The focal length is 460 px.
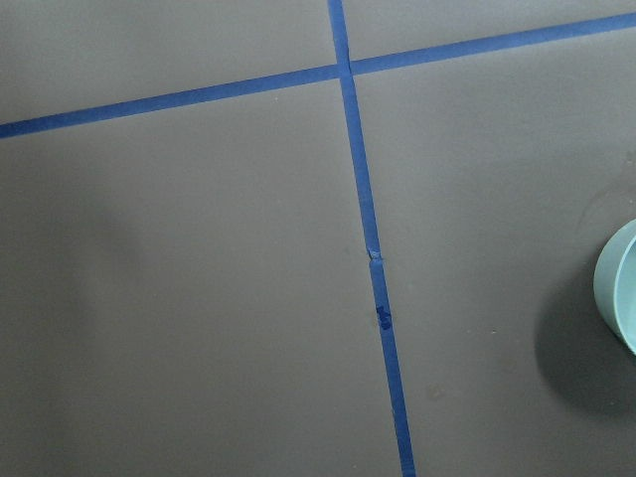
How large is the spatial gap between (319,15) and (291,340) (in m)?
0.232

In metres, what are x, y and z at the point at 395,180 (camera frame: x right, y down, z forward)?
(0.055, -0.043, 0.330)

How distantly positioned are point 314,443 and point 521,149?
10.31 inches

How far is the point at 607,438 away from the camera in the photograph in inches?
13.44

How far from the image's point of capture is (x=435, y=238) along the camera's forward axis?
13.11 inches

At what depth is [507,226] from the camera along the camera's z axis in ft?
1.088

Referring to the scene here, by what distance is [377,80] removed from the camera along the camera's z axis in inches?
12.81

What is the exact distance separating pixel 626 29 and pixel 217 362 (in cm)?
37.6

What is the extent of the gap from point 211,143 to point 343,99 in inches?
3.90

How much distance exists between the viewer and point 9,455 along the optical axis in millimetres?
349

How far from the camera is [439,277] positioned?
33.5 centimetres

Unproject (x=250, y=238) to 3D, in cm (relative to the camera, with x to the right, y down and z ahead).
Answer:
(-4.9, -0.2, 33.5)

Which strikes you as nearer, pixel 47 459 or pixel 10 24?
pixel 10 24

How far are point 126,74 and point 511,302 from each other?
321 millimetres

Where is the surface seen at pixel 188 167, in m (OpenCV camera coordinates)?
(-0.093, -0.053, 0.332)

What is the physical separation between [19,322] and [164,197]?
5.68 inches

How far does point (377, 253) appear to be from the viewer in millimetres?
334

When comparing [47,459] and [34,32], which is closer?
[34,32]

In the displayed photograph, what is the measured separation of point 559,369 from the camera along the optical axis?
1.110 ft

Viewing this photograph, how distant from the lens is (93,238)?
337mm
